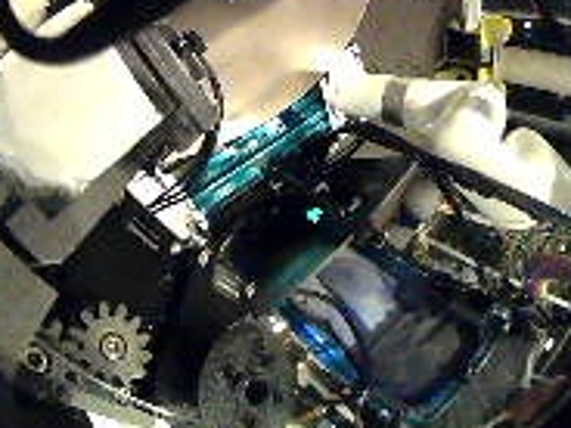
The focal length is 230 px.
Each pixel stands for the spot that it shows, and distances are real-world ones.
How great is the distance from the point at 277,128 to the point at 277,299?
28.5cm

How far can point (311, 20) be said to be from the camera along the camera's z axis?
0.870ft

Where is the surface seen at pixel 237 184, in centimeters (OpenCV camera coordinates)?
(-8.7, -5.1, 43.2)

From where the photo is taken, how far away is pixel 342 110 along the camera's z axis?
44.8cm

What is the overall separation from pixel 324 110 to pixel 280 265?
31.2 cm

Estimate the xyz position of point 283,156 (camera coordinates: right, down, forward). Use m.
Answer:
(-0.002, -0.111, 0.460)

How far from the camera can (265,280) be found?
389 mm

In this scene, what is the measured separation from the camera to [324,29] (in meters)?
0.285

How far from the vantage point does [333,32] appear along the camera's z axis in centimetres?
29.8

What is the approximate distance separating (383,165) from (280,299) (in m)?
0.303

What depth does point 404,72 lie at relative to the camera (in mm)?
1713

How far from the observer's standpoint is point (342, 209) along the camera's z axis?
1.098 feet

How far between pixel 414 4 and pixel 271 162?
2.250 m

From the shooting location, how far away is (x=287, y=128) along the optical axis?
0.431 metres

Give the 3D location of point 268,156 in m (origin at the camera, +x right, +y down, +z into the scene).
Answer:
(-0.032, -0.105, 0.437)

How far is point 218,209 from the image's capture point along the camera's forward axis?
1.429ft

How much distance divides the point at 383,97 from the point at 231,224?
0.371m
